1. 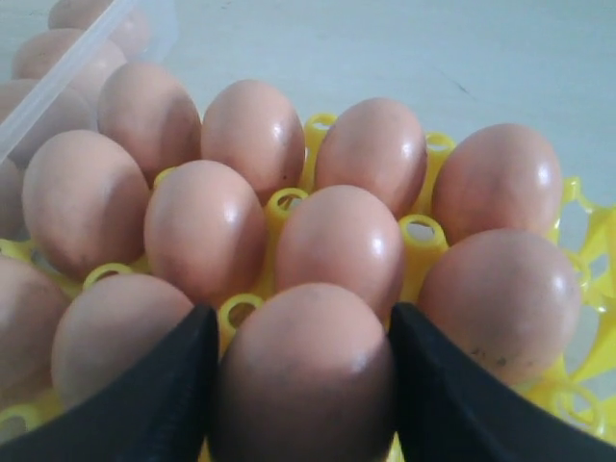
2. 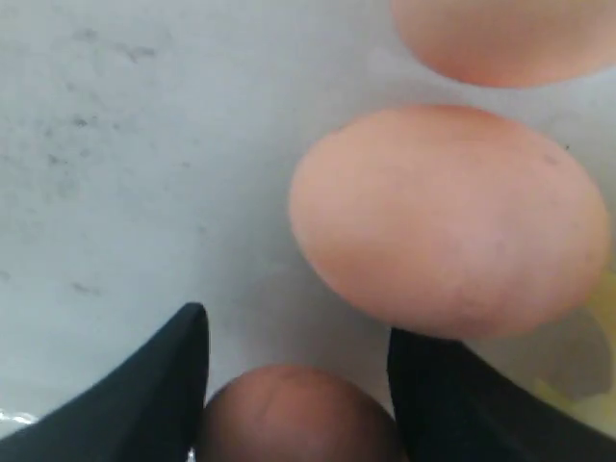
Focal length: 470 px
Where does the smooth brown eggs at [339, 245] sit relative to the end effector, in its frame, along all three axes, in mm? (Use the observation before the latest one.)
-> Right 10 mm, up 16 mm and forward 21 mm
